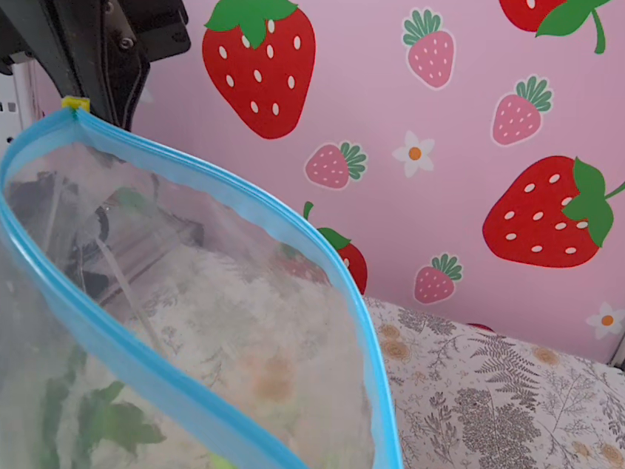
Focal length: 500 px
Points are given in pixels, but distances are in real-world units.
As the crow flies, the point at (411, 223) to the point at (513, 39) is 28.3 centimetres.
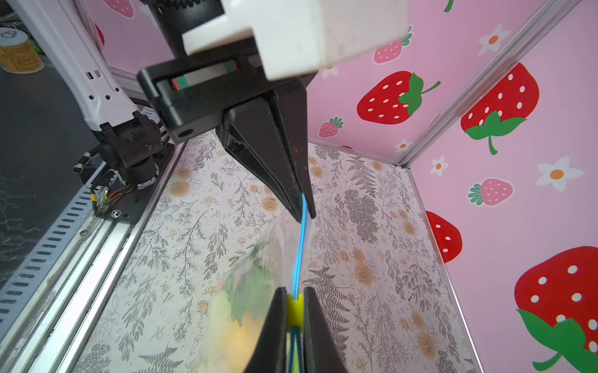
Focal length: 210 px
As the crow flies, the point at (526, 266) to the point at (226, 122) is 63.2 centimetres.
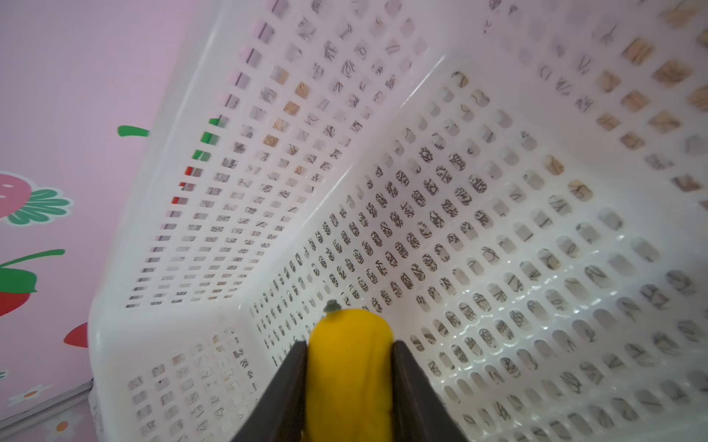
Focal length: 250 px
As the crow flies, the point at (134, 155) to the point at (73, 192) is 7.2 centimetres.
